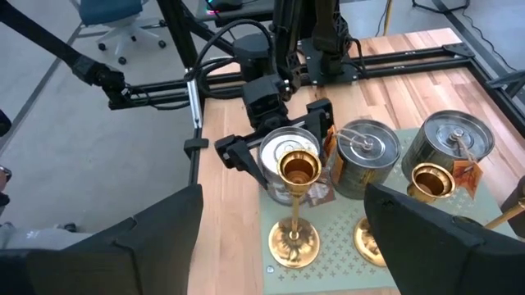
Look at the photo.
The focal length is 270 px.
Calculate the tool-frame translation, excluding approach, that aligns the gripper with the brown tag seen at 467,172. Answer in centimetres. right: 23.1 centimetres, down: 7.7 centimetres
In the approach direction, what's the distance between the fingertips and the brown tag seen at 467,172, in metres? 0.183 metres
